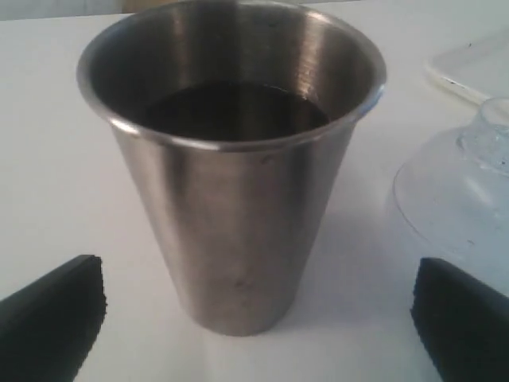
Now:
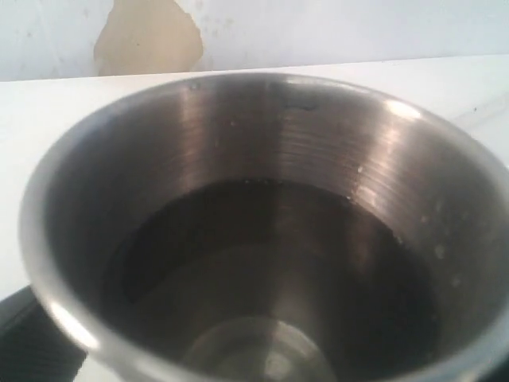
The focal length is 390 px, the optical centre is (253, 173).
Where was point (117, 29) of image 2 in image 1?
out of view
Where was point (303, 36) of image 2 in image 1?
out of view
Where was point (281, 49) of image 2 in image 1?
out of view
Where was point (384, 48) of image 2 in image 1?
out of view
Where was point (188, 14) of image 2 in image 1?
out of view
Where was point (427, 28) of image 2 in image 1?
out of view
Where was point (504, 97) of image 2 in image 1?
[507, 33]
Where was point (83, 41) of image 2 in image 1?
out of view
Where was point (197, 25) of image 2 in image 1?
out of view
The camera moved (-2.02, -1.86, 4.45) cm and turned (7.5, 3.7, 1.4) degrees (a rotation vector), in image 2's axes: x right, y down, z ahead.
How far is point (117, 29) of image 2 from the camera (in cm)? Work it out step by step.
Match in image 1: out of view, so can't triangulate
Depth ≈ 39.2 cm
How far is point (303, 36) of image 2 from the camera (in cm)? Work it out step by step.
Match in image 1: out of view, so can't triangulate
Depth ≈ 44.5 cm
